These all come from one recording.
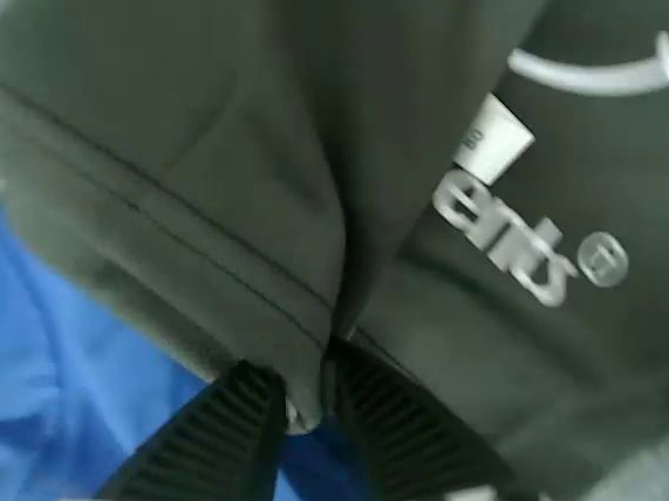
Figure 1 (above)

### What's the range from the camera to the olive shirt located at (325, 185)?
Roughly 12.2 centimeters

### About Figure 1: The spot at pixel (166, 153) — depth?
Roughly 11.1 centimeters

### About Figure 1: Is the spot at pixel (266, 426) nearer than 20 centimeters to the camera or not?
Yes

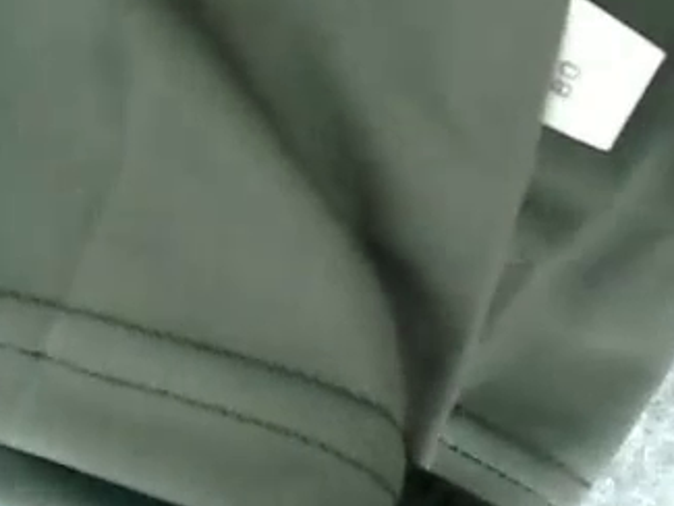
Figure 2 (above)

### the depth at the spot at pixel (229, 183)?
Roughly 11.8 centimeters

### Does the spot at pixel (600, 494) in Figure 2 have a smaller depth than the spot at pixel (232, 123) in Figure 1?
No

